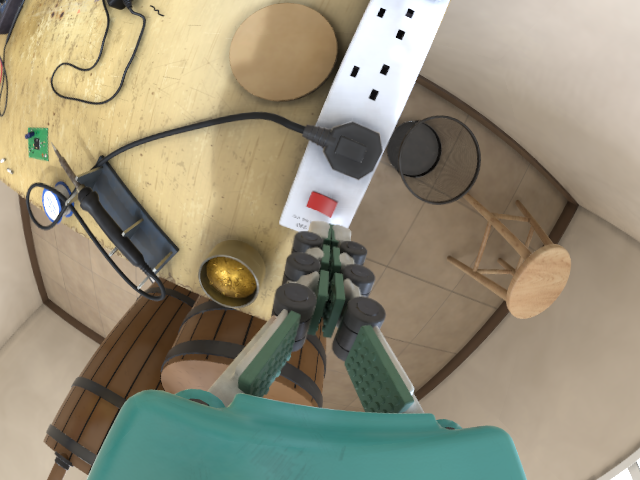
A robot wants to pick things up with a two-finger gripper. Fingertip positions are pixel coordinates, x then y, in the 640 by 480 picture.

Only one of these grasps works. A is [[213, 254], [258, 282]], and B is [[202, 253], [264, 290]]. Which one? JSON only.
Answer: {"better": "B", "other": "too_narrow"}

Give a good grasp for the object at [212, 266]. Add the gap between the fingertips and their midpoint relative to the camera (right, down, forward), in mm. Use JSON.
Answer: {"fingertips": [[201, 248], [270, 288]], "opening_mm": 85, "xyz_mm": [-89, 30, 269]}

